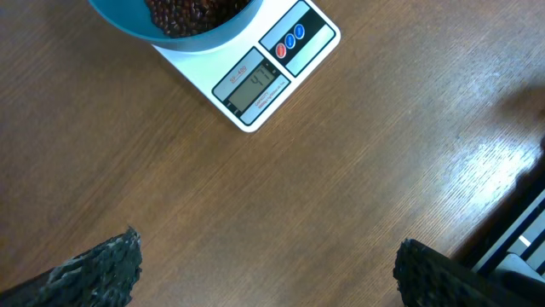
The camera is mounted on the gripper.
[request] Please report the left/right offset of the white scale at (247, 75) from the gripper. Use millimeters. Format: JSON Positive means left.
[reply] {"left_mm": 27}
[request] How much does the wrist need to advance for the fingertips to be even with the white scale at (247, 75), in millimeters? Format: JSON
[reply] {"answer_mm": 231}
